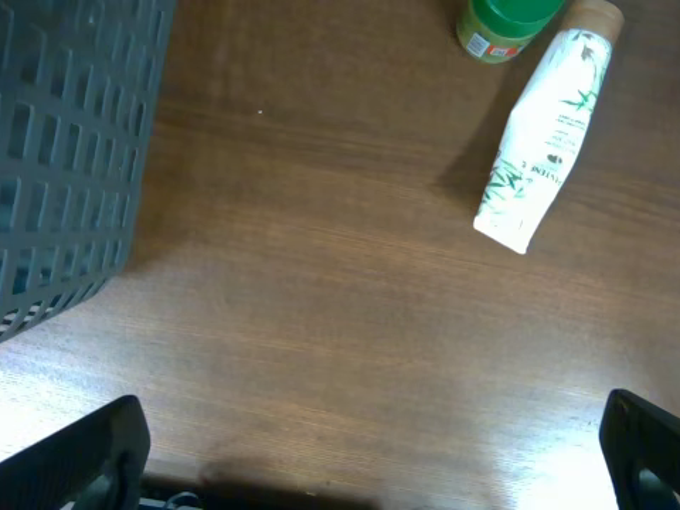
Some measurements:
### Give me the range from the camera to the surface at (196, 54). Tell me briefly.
Maybe 16.5 inches.

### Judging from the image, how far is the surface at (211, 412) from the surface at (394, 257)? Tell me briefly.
Around 8.7 inches, point to point.

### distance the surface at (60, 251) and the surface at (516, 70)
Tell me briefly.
approx 15.3 inches

